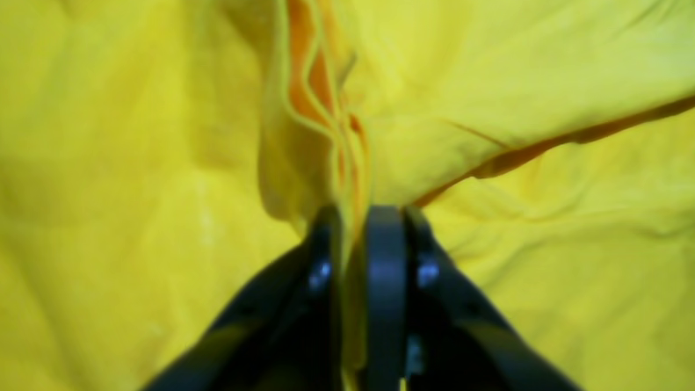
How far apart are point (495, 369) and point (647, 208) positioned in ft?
0.56

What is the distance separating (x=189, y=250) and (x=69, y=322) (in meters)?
0.04

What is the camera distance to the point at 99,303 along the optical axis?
0.14 m

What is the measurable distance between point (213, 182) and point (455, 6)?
4.63 inches

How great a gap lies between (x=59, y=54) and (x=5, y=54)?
1.5 cm

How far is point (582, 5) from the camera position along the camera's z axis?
20.9cm

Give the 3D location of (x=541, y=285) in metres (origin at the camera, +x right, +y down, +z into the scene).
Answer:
(0.074, 0.034, 0.178)

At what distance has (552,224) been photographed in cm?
18.6

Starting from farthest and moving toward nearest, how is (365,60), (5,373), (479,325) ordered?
(365,60)
(5,373)
(479,325)

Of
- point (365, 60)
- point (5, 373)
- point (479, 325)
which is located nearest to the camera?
point (479, 325)

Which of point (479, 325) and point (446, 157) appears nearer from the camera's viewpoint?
point (479, 325)

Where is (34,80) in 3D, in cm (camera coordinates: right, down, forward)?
(-9.4, -3.4, 15.1)

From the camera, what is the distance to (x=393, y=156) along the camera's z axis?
0.521ft

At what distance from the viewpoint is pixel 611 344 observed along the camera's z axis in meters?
0.18

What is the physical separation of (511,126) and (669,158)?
89 mm

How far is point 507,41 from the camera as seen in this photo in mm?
193

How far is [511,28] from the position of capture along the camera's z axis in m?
0.20

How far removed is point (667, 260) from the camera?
0.19 metres

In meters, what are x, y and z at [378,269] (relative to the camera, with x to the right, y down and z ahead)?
(0.006, 0.014, 0.090)

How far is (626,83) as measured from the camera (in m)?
0.20

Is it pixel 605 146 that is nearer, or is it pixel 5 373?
pixel 5 373

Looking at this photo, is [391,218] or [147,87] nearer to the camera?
[391,218]

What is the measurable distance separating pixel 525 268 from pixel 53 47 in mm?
176
